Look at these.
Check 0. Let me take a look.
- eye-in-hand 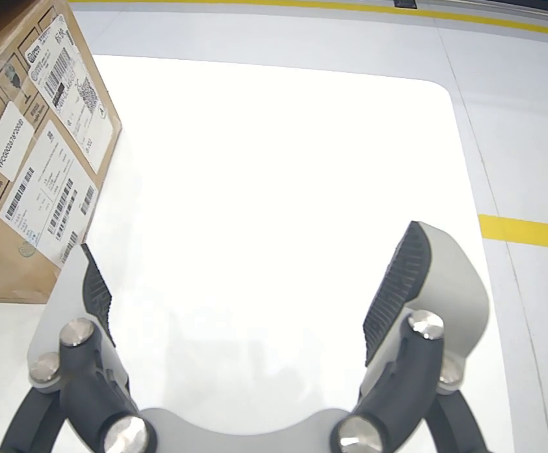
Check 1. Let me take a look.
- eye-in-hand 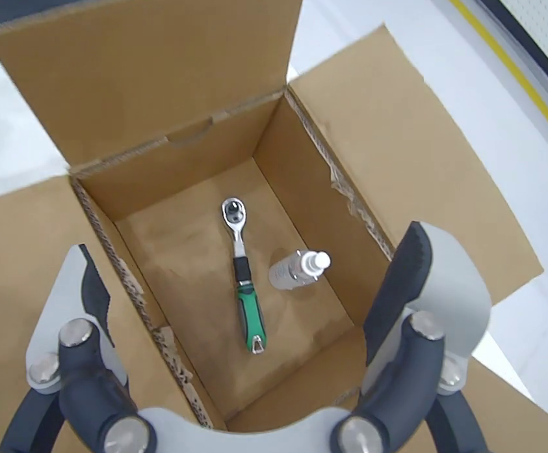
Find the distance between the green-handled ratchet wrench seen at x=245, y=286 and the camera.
The green-handled ratchet wrench seen at x=245, y=286 sits about 40.6 cm away.
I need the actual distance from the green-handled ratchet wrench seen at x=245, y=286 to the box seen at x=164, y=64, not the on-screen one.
That's roughly 27.3 cm.
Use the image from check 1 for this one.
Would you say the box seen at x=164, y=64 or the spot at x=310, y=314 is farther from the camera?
The farther one is the spot at x=310, y=314.
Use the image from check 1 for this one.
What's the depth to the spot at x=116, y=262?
Roughly 26.1 cm.
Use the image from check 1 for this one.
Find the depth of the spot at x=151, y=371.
It's roughly 23.6 cm from the lens.
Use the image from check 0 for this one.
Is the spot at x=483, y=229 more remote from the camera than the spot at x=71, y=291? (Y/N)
Y
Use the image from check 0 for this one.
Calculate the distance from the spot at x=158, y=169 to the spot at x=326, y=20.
Roughly 197.3 cm.
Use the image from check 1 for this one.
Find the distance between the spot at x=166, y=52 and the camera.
I'd estimate 21.9 cm.
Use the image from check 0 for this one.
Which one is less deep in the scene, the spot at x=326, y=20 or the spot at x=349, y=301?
The spot at x=349, y=301 sits closer.
